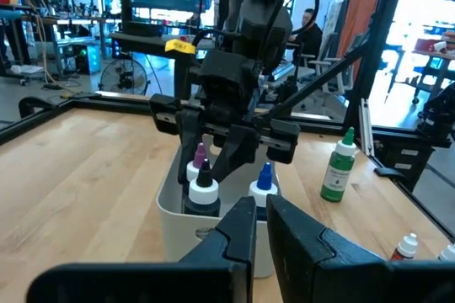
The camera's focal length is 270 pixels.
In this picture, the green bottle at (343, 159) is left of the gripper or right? Going by the photo, right.
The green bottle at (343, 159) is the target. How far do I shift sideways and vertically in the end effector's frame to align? Move the gripper 0.153m to the right and 0.091m down.
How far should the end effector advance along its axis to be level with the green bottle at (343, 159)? 0.287m ahead.
